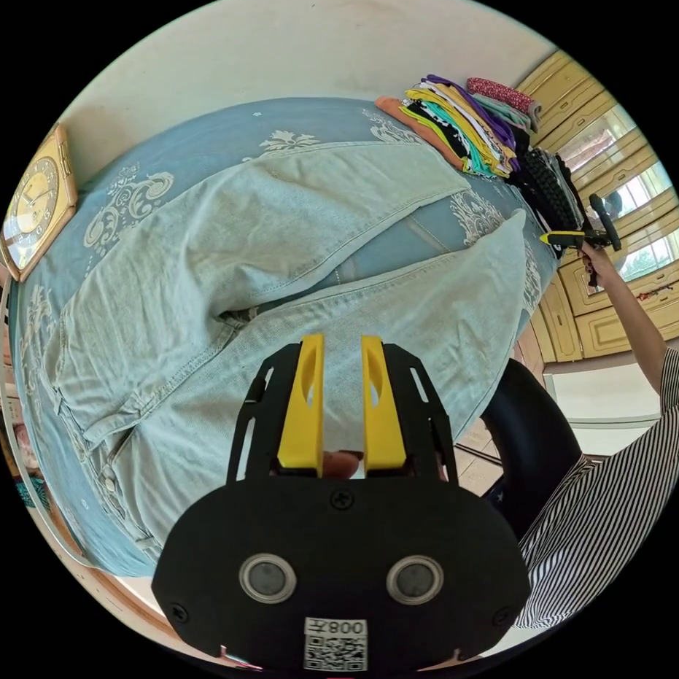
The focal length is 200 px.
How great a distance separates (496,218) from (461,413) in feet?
1.749

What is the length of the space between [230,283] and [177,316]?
74 millimetres

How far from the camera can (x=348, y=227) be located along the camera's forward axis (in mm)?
263

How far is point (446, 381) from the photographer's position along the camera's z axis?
9.58 inches

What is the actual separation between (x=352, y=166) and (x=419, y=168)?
0.593ft

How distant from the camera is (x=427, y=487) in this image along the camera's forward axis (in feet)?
0.154

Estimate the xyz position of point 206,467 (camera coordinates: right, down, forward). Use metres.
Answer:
(-0.137, 0.130, 0.158)

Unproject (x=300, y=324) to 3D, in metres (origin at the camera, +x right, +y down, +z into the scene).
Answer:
(-0.042, -0.016, 0.215)

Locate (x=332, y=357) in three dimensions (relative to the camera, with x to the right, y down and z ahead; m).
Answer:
(-0.007, 0.019, 0.220)

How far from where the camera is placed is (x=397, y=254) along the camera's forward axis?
27.8cm

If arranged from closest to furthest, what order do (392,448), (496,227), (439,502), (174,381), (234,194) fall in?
1. (439,502)
2. (392,448)
3. (174,381)
4. (234,194)
5. (496,227)

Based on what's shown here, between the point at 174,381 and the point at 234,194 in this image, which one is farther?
the point at 234,194

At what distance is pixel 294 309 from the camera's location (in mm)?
218

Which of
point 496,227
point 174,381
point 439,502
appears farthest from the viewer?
point 496,227

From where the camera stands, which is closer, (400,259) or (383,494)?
(383,494)

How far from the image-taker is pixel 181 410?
160mm

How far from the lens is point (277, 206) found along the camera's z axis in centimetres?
23.7

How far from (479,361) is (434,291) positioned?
0.126 m

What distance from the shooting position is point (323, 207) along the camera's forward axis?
25.7 cm

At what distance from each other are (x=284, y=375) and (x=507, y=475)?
1.558 ft

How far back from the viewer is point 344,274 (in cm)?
25.2

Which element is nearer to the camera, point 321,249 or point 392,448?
point 392,448

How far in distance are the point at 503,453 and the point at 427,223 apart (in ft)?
1.541
